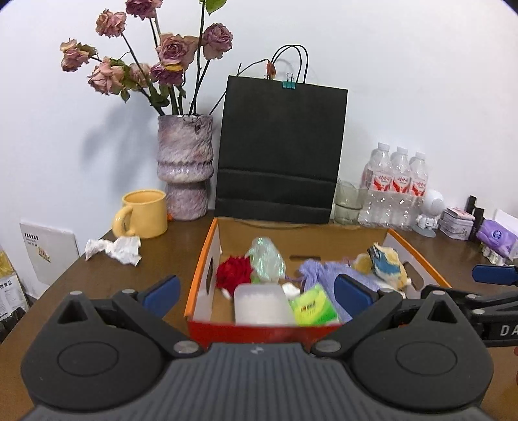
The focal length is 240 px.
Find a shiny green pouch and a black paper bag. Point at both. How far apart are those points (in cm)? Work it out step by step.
Shiny green pouch: at (267, 262), depth ≈ 33.2 cm
Black paper bag: at (278, 152), depth ≈ 48.7 cm
Offset across the image ≈ 19.9 cm
Depth offset = 48.7 - 33.2 = 15.5 cm
Straight-line distance = sqrt(offset across the image^2 + depth offset^2) = sqrt(19.9^2 + 15.5^2) = 25.2 cm
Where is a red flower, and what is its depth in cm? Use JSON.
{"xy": [231, 272], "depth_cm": 31.8}
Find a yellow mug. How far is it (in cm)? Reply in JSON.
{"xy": [142, 213], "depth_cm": 43.3}
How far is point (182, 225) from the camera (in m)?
0.530
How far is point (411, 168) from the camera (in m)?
0.563
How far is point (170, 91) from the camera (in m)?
0.423
